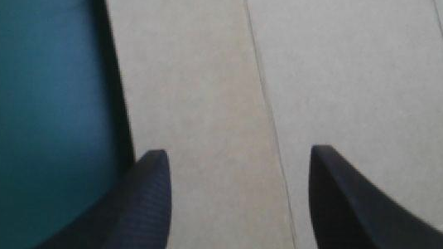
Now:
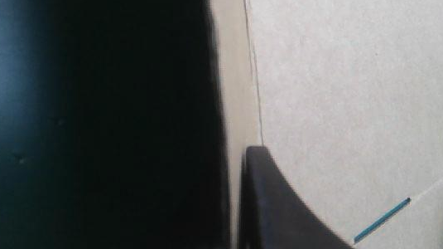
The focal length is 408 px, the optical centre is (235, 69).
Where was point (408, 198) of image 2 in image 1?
hidden
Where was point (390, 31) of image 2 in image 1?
[387, 91]
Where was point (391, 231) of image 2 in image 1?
out of view
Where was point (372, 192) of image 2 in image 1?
hidden
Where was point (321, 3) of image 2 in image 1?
[321, 75]
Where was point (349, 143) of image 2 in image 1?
hidden
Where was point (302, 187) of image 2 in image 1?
hidden
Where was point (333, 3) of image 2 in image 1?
[331, 74]
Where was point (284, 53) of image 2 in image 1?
[294, 108]
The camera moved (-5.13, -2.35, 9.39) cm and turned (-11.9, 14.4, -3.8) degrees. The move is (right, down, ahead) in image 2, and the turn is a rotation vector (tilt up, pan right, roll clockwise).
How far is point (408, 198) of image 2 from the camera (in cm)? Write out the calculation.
Same point in image 1: hidden, so can't triangulate
Estimated depth: about 24.9 cm
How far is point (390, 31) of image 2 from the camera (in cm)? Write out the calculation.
Same point in image 1: (387, 91)
Lens distortion: small
Corrected for the turn = (387, 91) rotated by (11.9, -14.4, 3.8) degrees = (280, 13)
Parallax in x = 280 - 390 = -110 px
Pixels from centre = 280 - 235 = 45 px
Depth = (focal length * move right - pixels from centre * move ahead) / parallax = (408 * (-5.13) - 45 * 9.39) / (-110) = (-2093.04 - 422.55) / (-110) = -2515.59 / (-110) = 22.9 cm
